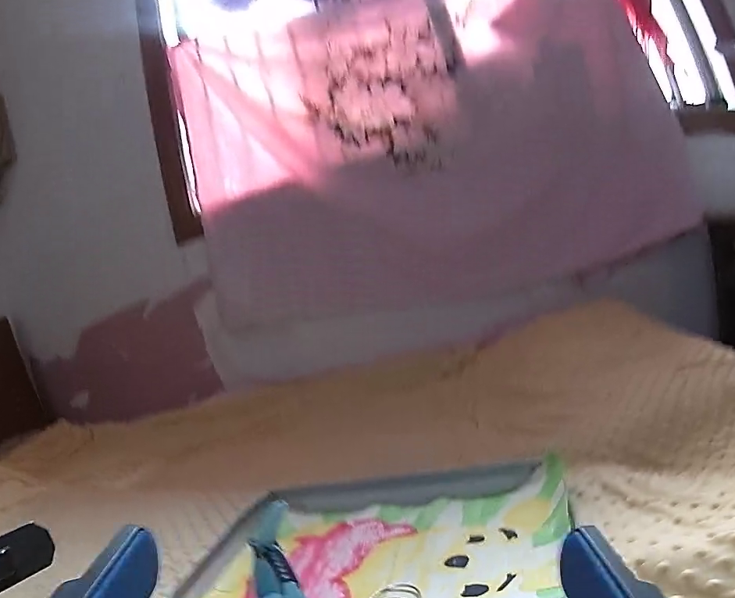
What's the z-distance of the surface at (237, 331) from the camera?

About 1.36 m.

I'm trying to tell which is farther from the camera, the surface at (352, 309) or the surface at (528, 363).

The surface at (352, 309).

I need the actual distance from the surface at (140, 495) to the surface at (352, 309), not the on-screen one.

About 0.72 m.

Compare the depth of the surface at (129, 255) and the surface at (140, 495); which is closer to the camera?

The surface at (140, 495).

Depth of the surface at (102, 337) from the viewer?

About 1.47 m.

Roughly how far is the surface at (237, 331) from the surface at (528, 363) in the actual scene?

About 0.84 m.

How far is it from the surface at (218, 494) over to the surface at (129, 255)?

About 1.04 m.

